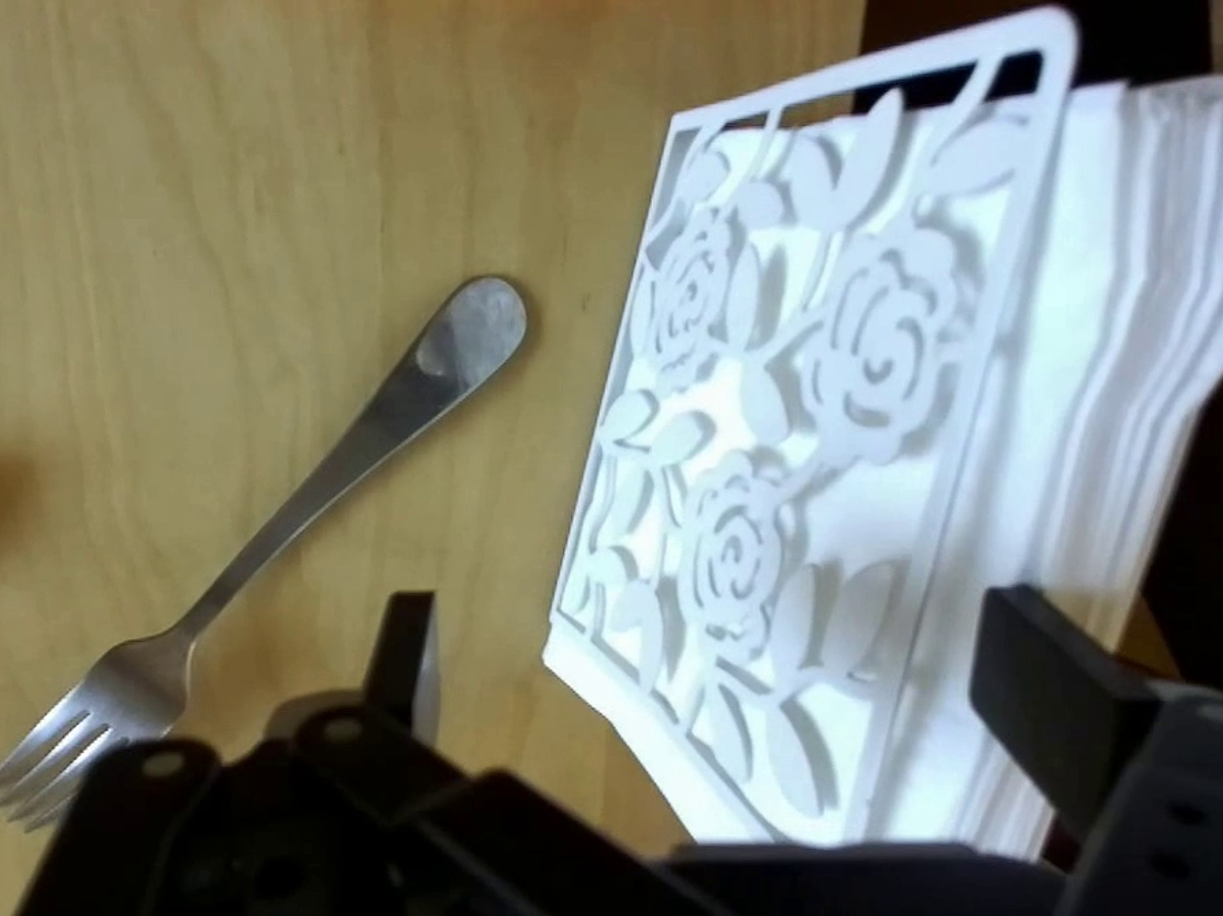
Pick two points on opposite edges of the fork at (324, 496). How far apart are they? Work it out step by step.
Physical span ≈ 20.9 cm
Opposite edges: (11, 820), (519, 296)
Apparent span = √((519 − 11)² + (820 − 296)²) = 730 px
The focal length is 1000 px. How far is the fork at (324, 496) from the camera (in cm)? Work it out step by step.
Distance = focal length × physical span / apparent span = 1000 × 20.9 / 730 = 28.6 cm
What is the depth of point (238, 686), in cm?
29.8
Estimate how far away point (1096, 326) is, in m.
0.15
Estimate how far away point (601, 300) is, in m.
0.29
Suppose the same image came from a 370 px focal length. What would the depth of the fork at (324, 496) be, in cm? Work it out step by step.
Distance = focal length × physical span / apparent span = 370 × 20.9 / 730 = 10.6 cm
